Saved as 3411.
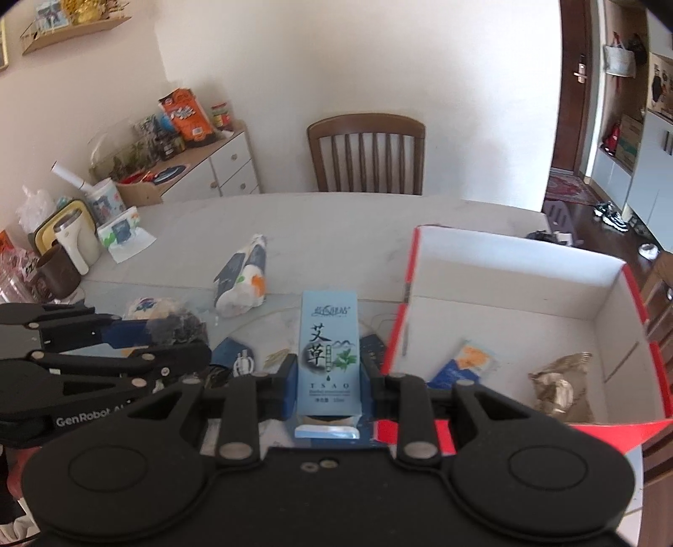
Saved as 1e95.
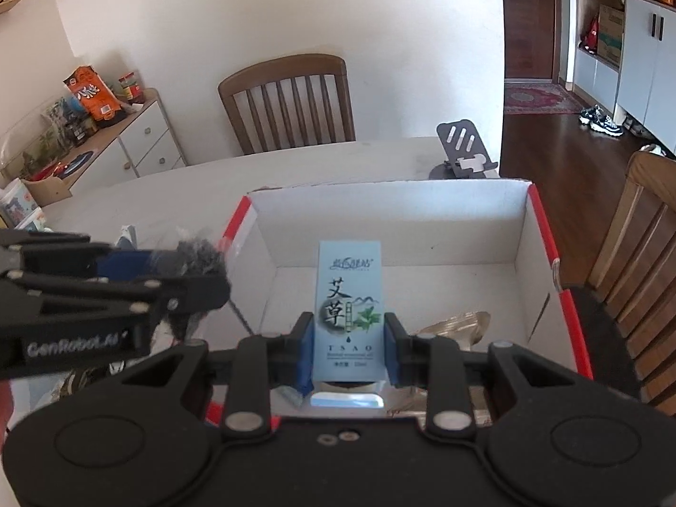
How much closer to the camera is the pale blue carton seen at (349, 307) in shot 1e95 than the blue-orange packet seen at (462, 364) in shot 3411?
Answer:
17.0 cm
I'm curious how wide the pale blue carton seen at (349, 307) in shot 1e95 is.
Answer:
2.7 cm
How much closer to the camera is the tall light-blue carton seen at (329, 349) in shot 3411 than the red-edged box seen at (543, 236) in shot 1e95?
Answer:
11.1 cm
